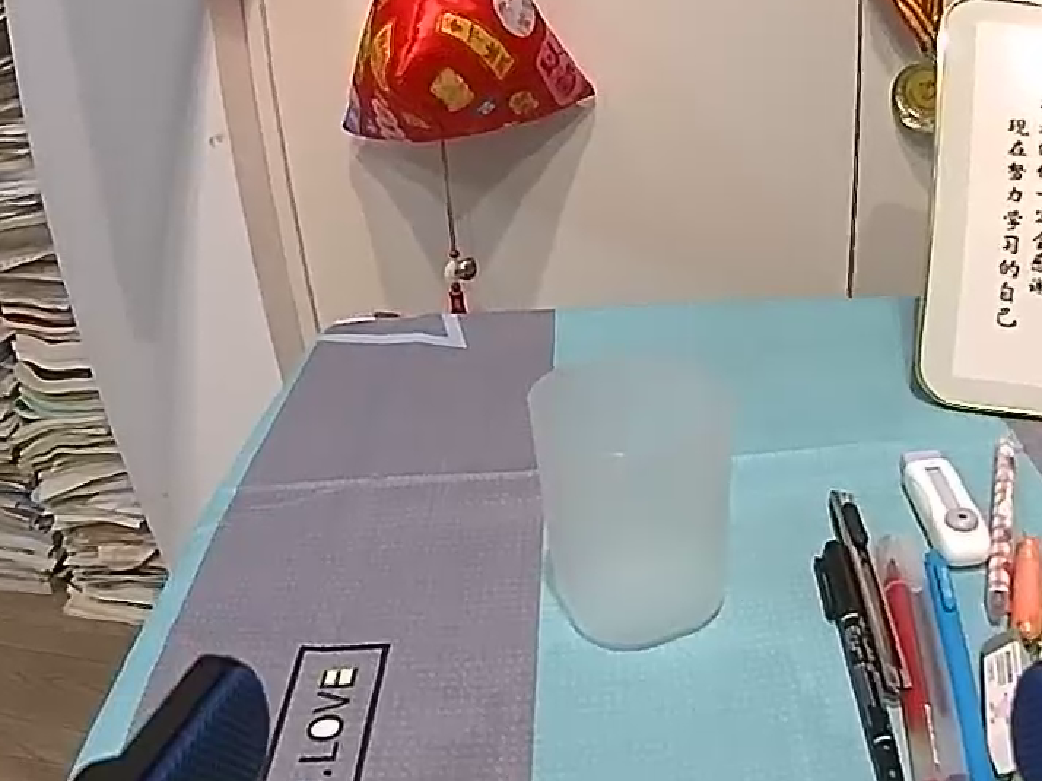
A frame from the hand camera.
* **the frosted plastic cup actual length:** 11.3 centimeters
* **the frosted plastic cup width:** 6.8 centimeters
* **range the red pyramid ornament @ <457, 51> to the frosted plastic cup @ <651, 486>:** 41.4 centimeters
